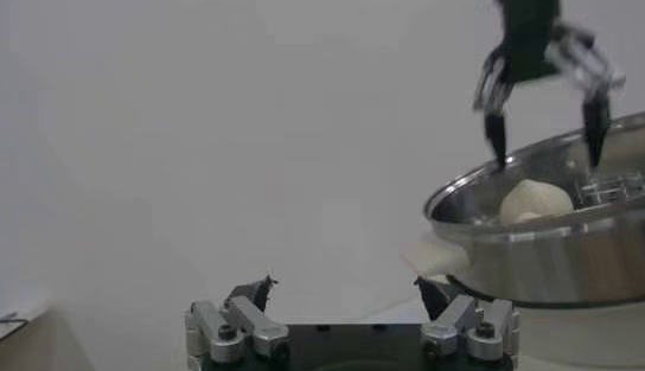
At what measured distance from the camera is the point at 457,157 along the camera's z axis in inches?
27.72

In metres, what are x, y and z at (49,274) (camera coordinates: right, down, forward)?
(-0.483, 0.157, 0.682)

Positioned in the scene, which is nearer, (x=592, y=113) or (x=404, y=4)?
(x=592, y=113)

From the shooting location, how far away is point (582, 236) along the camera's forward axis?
0.897 ft

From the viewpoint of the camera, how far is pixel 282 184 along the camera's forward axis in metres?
0.69

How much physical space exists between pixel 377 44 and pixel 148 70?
38.8 cm

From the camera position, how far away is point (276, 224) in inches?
27.56

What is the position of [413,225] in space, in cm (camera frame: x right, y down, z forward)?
(16.7, 7.4, 71.8)

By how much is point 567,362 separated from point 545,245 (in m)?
0.10

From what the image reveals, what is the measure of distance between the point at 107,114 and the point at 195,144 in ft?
0.50

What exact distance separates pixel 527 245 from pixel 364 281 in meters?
0.46

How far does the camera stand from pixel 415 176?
0.70 metres

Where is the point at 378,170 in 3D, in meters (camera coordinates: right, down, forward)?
(0.101, -0.027, 0.700)

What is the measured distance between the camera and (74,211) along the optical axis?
67.1 centimetres

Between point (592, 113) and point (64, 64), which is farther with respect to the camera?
point (64, 64)

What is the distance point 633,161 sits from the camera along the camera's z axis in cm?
43.7

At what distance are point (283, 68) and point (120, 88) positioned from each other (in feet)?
0.90

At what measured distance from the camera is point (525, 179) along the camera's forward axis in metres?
0.45

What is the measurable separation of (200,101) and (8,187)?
1.174ft

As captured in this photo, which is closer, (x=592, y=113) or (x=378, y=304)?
(x=592, y=113)

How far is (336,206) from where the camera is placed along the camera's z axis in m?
0.70
